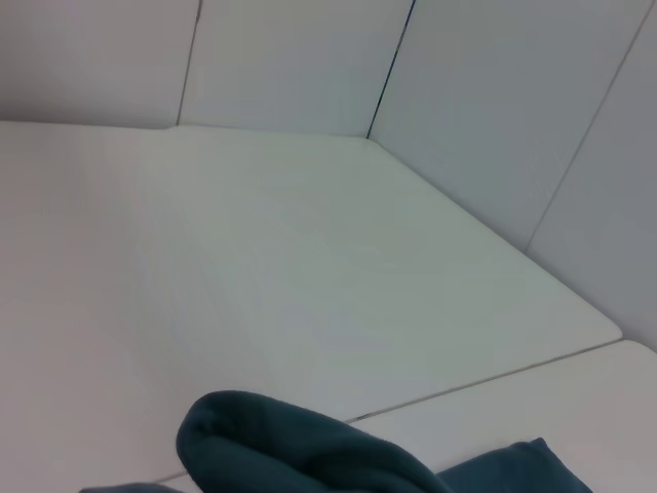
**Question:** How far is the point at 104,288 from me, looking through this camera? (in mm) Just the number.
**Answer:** 578

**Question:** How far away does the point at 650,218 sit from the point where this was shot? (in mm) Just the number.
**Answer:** 814

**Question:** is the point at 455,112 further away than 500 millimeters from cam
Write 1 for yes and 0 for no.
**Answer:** 1

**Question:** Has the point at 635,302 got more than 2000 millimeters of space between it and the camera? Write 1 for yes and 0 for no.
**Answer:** 0

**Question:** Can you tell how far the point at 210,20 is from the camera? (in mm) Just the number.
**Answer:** 889

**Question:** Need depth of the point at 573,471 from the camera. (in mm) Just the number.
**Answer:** 563

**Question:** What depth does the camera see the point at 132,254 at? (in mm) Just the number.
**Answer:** 635

